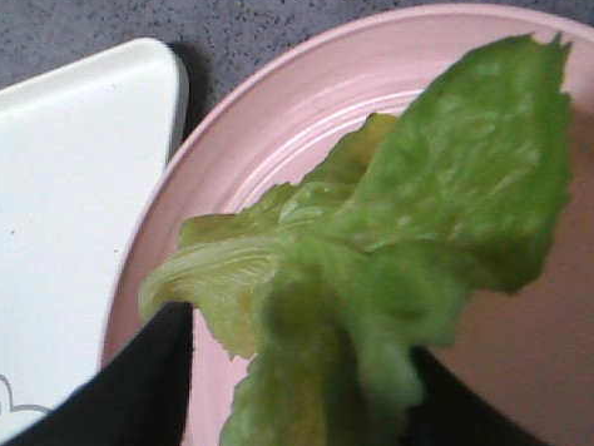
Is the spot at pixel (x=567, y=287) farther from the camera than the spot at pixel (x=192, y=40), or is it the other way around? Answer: spot at pixel (x=192, y=40)
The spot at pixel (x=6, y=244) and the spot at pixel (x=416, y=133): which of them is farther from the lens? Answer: spot at pixel (x=6, y=244)
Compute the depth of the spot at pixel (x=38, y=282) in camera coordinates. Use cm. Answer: 28.9
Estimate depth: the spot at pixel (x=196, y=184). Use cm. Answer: 22.2
